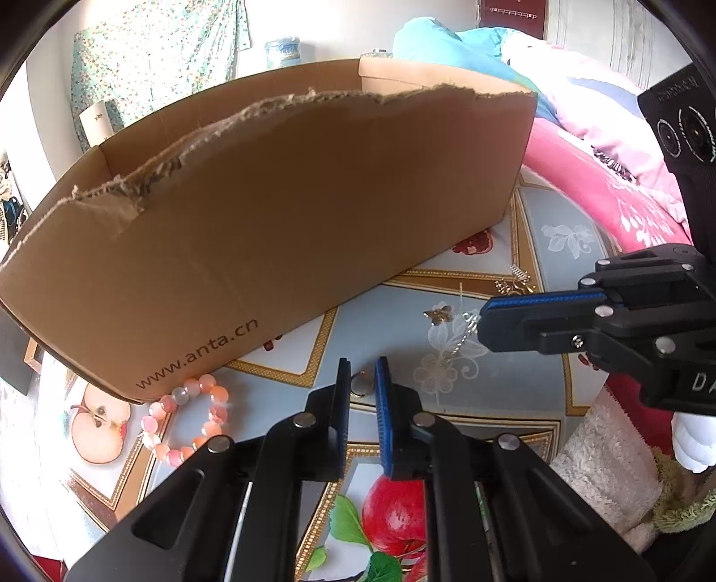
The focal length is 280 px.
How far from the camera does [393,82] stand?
0.698 ft

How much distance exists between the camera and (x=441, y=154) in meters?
0.11

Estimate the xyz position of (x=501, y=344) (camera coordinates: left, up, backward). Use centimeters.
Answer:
(-5.5, -1.6, -9.5)

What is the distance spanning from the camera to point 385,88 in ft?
0.74

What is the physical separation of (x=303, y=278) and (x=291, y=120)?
0.236ft

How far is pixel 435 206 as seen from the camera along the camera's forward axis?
5.53 inches

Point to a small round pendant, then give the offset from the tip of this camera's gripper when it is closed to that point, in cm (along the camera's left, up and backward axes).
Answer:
(360,386), offset (-0.1, -0.6, 0.1)

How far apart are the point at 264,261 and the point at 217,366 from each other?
0.231 feet

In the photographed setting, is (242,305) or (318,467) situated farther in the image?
(242,305)

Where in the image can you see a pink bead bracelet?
(188,419)

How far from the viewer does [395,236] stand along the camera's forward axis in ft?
0.46

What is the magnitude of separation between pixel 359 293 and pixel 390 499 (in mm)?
111

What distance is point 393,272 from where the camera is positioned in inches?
6.48

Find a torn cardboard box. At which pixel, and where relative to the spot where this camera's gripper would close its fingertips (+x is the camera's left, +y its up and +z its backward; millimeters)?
[291,215], offset (24, 66, 35)

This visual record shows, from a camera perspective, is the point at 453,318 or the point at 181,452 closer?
the point at 181,452

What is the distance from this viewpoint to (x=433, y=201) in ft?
0.45

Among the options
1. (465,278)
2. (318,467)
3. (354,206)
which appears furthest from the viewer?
(465,278)

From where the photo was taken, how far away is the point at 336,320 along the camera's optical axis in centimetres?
15.3

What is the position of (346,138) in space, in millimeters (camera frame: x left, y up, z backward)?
(4, 56, -83)

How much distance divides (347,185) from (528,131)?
0.478 feet

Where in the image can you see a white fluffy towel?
(604,466)
